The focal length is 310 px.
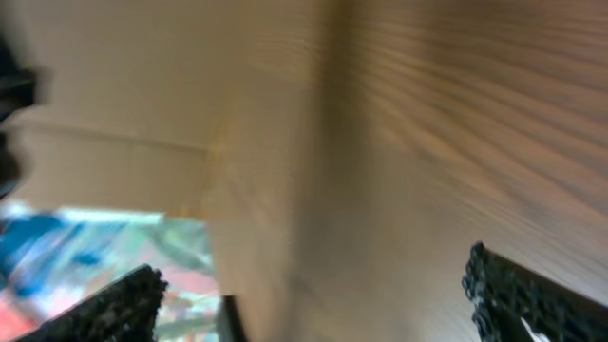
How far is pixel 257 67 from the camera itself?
23.50 inches

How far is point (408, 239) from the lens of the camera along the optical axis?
9.16 inches

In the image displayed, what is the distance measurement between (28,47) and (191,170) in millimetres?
406

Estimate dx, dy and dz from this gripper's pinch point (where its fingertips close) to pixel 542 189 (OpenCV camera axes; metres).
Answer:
(0.127, -0.024, 0.065)

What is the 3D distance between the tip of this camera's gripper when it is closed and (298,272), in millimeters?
289

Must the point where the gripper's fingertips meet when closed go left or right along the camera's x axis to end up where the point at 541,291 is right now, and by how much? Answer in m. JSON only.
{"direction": "right", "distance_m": 0.054}

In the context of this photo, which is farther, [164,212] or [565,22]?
[164,212]

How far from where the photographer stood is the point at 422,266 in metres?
0.22

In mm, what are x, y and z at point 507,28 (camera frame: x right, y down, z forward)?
(126, -87, 187)

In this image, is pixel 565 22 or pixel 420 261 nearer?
pixel 565 22

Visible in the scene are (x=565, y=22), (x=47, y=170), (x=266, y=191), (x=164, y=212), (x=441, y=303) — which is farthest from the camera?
(x=164, y=212)

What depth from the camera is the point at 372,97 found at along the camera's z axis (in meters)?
0.29

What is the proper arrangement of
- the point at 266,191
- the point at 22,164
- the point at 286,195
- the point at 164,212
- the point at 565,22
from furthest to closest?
the point at 164,212, the point at 266,191, the point at 286,195, the point at 22,164, the point at 565,22

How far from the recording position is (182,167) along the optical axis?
31.86 inches

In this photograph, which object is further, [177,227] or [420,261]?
[177,227]

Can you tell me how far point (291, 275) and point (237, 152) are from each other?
12.95 inches

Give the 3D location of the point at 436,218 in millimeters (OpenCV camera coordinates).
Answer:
(94, 34, 214)

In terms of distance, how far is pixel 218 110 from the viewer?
2.525ft

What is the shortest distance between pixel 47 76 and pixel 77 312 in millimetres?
755

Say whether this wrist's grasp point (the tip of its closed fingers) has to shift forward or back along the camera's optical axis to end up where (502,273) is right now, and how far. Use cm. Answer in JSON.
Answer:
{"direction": "back", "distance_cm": 1.8}

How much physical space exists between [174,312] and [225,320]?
64.4 centimetres

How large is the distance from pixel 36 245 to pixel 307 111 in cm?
83.5

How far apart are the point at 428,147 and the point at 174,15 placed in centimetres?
63.6

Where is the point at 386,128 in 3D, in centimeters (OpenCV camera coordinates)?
(7.4, -3.6, 26.8)

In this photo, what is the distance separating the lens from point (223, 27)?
690 mm

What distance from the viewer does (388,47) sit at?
0.28m

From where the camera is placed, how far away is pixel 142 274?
0.09 m
